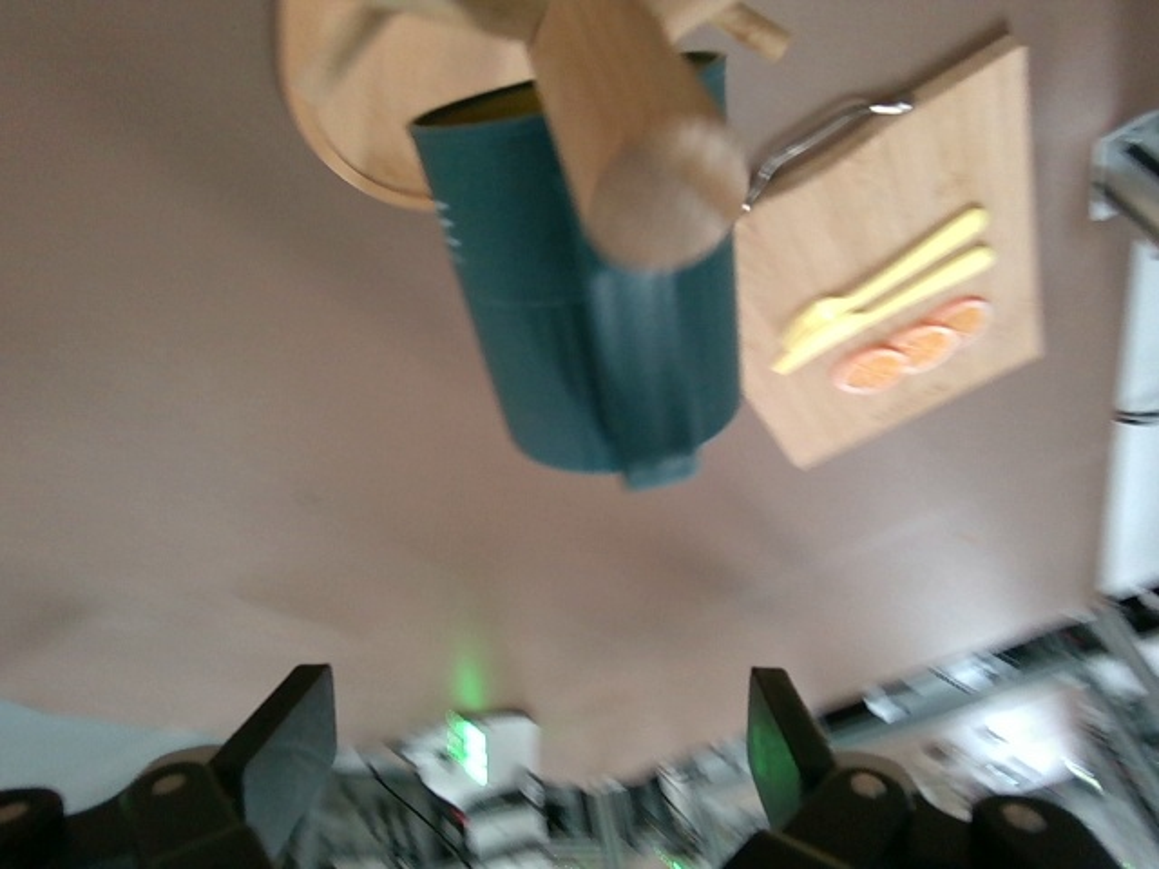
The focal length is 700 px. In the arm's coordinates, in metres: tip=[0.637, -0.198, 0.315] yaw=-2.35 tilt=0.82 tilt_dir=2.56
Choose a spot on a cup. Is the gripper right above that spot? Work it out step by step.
Cup: at (591, 308)
Going straight down, the gripper lands at: (431, 107)
Gap right in the picture ≈ 0.027 m
Gap up in the picture ≈ 0.066 m, after correcting for the viewing angle (in raw pixels, the point is below the landing spot)
Picture right, in the arm's axes = (cos(yaw), sin(yaw)) = (cos(-2.35), sin(-2.35)) = (-0.703, -0.711)
Picture up, in the arm's axes = (-sin(yaw), cos(yaw)) = (0.711, -0.703)
Move = gap right × picture right + gap up × picture up = 0.027 × (-0.703, -0.711) + 0.066 × (0.711, -0.703) = (0.028, -0.066) m
Goal = tip + move = (0.637, -0.198) + (0.028, -0.066) = (0.665, -0.264) m
Length of the move = √(0.028² + (-0.066)²) = 0.072 m
Lined up (within 0.02 m)? 0.072 ≥ 0.02, so no
